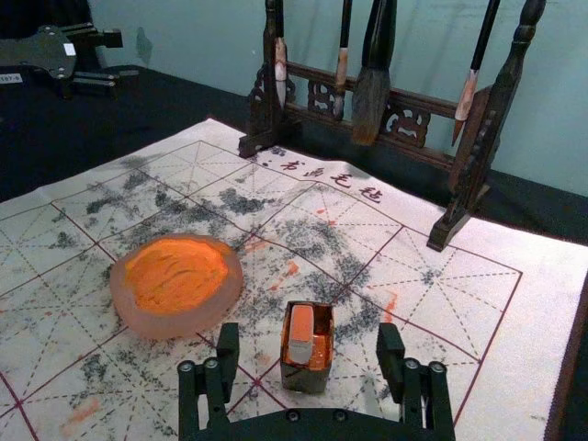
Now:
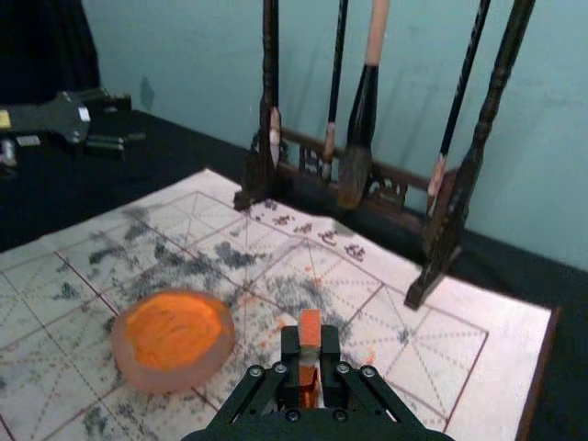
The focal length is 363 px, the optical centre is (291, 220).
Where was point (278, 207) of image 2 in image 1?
[287, 152]
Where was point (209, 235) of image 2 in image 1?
[213, 182]
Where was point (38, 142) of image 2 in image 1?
[20, 80]
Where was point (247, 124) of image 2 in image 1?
[251, 70]
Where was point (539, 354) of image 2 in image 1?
[581, 293]
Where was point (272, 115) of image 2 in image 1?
[277, 47]
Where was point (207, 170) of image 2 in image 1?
[209, 119]
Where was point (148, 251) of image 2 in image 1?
[148, 199]
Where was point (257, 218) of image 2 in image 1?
[264, 164]
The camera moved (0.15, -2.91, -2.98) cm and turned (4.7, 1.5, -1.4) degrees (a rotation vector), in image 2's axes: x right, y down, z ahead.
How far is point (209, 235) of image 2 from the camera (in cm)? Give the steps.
Match in image 1: (213, 182)
Lens distortion: small
With the camera's turn undone = (213, 182) rotated by (-4.7, -1.5, 1.4) degrees = (204, 210)
Disparity in y = 210 - 235 = -25 px
Pixels from centre = 210 - 220 = -10 px
Depth = (focal length * move down - pixels from centre * move ahead) / disparity = (363 * (-2.91) - (-10) * (-2.98)) / (-25) = (-1056.33 - 29.8) / (-25) = -1086.13 / (-25) = 43.4 cm
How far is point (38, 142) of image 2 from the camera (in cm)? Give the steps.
Match in image 1: (20, 80)
Lens distortion: small
With the camera's turn undone = (20, 80) rotated by (-4.7, -1.5, 1.4) degrees = (16, 104)
Disparity in y = 104 - 142 = -38 px
Pixels from centre = 104 - 220 = -116 px
Depth = (focal length * move down - pixels from centre * move ahead) / disparity = (363 * (-2.91) - (-116) * (-2.98)) / (-38) = (-1056.33 - 345.68) / (-38) = -1402.01 / (-38) = 36.9 cm
